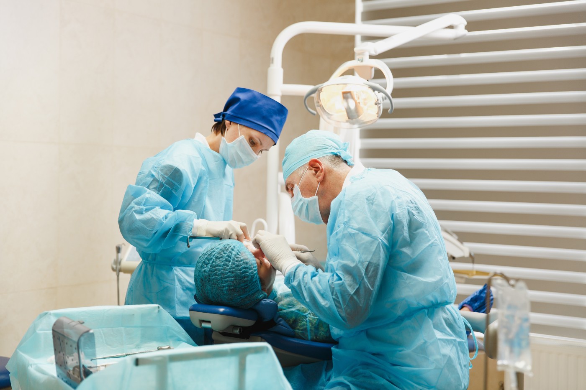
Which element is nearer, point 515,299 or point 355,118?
point 515,299

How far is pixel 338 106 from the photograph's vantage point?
2.36m

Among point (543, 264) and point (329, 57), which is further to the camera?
point (329, 57)

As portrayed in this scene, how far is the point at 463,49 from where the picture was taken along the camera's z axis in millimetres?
3648

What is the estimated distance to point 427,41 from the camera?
3.49m

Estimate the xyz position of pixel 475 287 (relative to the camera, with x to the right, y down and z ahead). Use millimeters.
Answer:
(1198, 611, 3441)

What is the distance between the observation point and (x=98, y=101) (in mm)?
3096

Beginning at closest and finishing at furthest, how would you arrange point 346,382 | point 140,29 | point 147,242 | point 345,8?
point 346,382, point 147,242, point 140,29, point 345,8

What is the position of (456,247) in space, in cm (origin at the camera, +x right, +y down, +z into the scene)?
(96, 31, 307)

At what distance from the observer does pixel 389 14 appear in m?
4.07

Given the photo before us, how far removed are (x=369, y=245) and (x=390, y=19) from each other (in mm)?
2785

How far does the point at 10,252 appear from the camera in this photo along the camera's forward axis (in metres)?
2.73

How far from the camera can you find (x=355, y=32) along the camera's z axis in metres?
2.93

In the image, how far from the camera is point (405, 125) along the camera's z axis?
3.68m

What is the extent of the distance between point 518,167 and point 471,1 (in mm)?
1302

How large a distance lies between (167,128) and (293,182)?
73.0 inches

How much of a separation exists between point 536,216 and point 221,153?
7.68 feet

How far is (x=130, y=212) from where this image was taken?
2027 millimetres

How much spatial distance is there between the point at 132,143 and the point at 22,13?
3.09 ft

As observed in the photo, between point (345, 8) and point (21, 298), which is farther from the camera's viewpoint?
point (345, 8)

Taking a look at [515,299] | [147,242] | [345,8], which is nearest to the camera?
[515,299]

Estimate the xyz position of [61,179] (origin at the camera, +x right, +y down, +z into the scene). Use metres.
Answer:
(-1.30, -0.09, 2.93)

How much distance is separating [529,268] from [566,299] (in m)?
0.36
